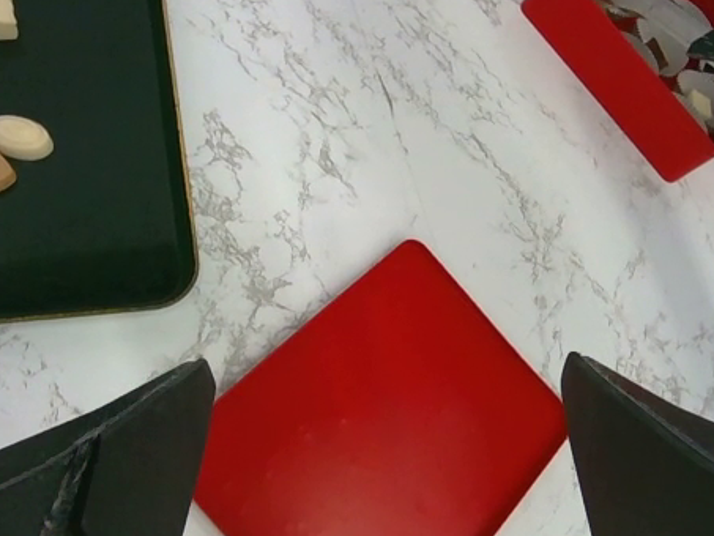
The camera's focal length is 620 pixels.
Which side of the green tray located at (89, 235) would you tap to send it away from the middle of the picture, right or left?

right

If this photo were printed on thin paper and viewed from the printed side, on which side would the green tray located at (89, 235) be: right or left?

left

